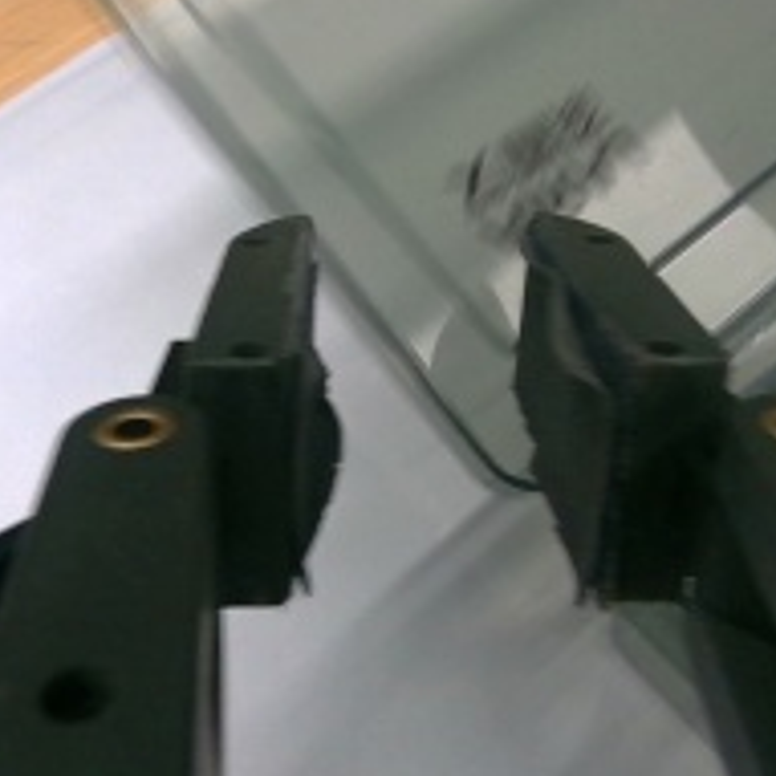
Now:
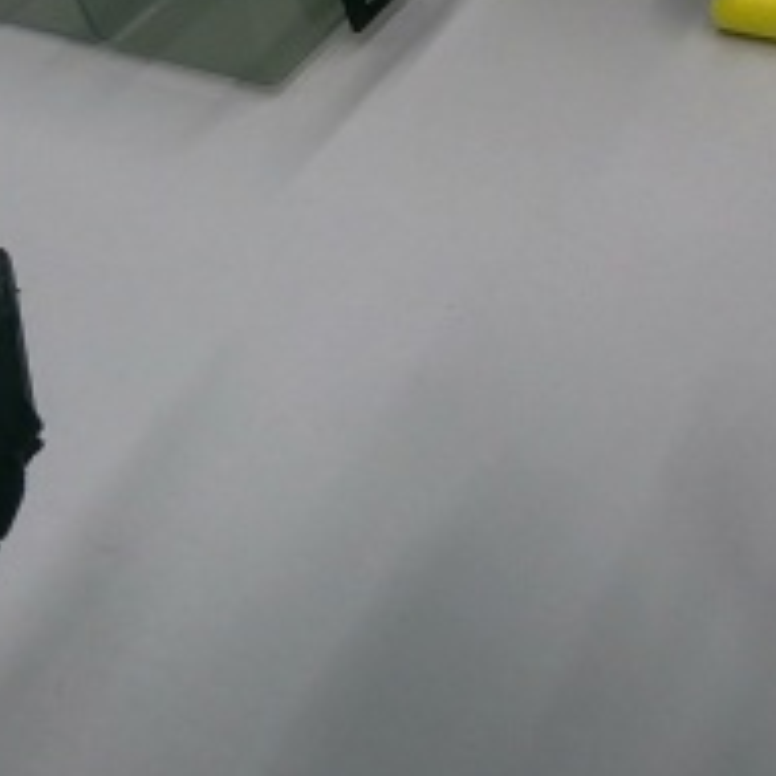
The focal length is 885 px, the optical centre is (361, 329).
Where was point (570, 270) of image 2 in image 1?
out of view
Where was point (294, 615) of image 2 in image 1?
out of view
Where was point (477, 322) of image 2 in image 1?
out of view
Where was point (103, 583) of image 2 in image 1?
out of view
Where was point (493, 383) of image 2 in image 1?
out of view
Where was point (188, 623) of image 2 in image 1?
out of view
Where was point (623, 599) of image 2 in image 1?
out of view
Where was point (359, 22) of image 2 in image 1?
out of view
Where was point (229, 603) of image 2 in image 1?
out of view
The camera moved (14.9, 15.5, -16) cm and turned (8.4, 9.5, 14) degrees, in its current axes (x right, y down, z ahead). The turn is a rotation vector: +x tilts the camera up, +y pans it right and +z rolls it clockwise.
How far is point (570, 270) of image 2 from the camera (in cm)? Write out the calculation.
Match in image 1: out of view, so can't triangulate
Depth ≈ 16.3 cm
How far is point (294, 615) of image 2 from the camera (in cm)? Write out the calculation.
Match in image 1: out of view, so can't triangulate
Depth ≈ 13.1 cm
